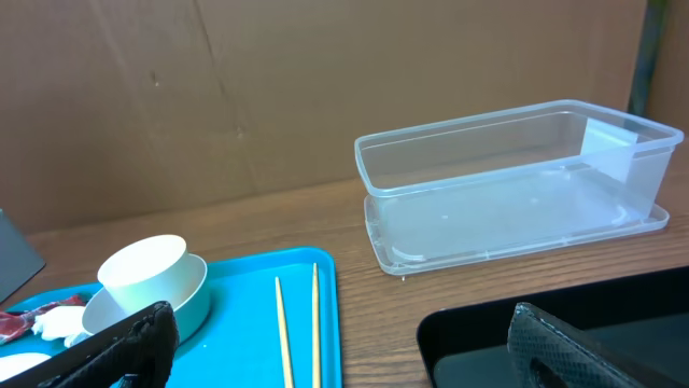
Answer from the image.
The 3D distance between the spot at pixel [370, 171] and the spot at pixel [41, 82] comes to 533 millimetres.
The estimated depth of the spot at pixel [530, 252] from the camera is 375 millimetres.
The vector from the spot at pixel [530, 252] to the spot at pixel [271, 192] has a length of 434 millimetres.
From where the picture was taken, the spot at pixel [245, 205] is about 616 millimetres away.
Measured from the camera, the spot at pixel [271, 192] is 646 millimetres away.
